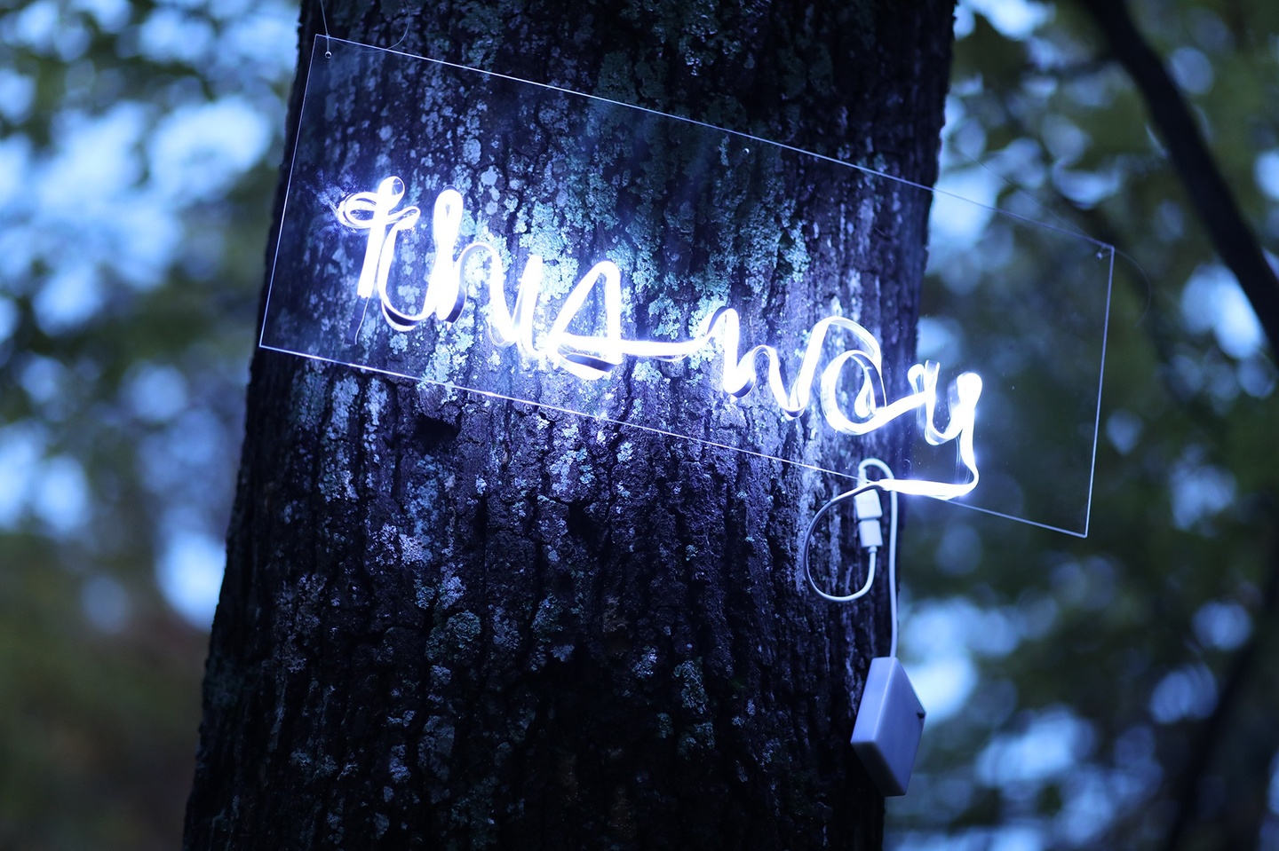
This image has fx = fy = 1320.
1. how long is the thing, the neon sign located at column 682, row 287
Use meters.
It measures roughly 0.498 metres.
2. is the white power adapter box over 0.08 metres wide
nope
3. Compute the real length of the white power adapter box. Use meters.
It's 0.083 metres long.
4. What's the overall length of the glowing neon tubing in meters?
0.388 metres or so.
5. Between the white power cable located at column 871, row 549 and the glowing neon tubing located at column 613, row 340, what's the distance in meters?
Around 0.213 metres, point to point.
